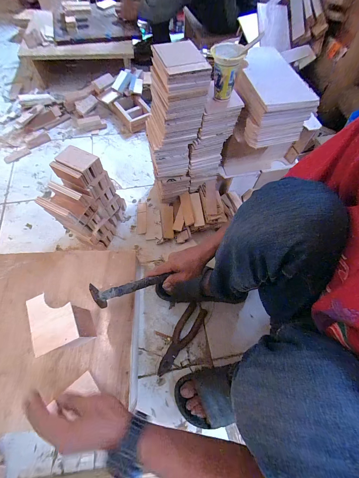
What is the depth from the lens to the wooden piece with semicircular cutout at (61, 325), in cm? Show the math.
Edge pixels: (30, 332), (91, 313)
True size parallel to the image plane: about 12.6 cm
Size in the image = sqrt((91 - 30)^2 + (332 - 313)^2) = 64 px
Focal length: about 210 px
Distance = focal length * true size / size in the image = 210 * 12.6 / 64 = 41.3 cm
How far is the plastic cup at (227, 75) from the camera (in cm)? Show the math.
Edge pixels: (224, 42), (227, 100)
True size parallel to the image plane: about 12.9 cm
Size in the image = sqrt((227 - 224)^2 + (100 - 42)^2) = 58 px
Distance = focal length * true size / size in the image = 210 * 12.9 / 58 = 46.7 cm
